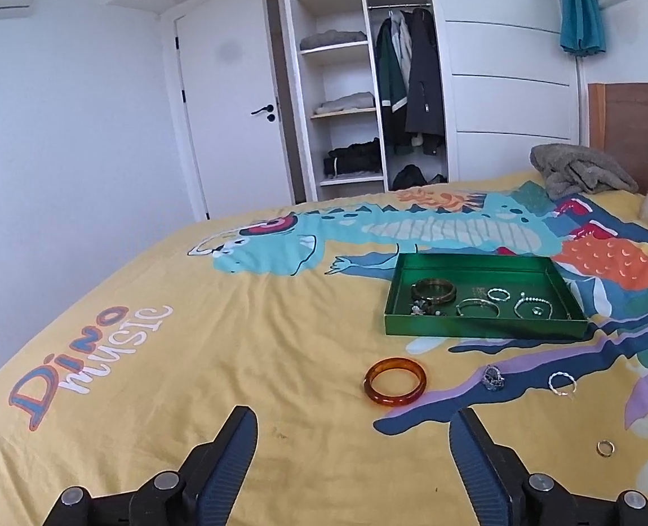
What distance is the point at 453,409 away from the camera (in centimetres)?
33.5

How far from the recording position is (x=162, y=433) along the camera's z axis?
0.349 metres

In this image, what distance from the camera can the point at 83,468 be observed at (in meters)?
0.291

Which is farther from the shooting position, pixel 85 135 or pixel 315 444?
pixel 85 135

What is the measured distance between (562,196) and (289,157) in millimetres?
1680

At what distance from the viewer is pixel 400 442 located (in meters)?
0.313

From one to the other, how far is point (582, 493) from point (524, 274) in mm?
446

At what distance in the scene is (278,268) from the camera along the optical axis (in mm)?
754

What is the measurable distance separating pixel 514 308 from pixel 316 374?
0.318 meters

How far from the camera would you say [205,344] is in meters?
0.533

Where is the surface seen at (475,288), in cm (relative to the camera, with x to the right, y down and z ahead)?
(25.8, 3.8, 55.2)

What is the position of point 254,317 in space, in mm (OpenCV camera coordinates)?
(-118, 91, 580)

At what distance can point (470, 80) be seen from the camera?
141.2 centimetres

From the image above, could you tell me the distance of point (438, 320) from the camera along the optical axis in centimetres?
44.6

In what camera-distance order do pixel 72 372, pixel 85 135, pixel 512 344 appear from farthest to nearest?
pixel 85 135 → pixel 72 372 → pixel 512 344

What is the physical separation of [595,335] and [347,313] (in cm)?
38.5

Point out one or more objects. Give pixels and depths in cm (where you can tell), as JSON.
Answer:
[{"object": "amber bangle", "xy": [395, 381]}, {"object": "bed", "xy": [233, 364], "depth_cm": 47.3}, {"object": "twisted silver ring", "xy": [563, 384]}, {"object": "small ring", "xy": [605, 447]}, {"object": "green tray", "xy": [481, 326], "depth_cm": 42.9}]

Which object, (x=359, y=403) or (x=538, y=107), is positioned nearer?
(x=359, y=403)
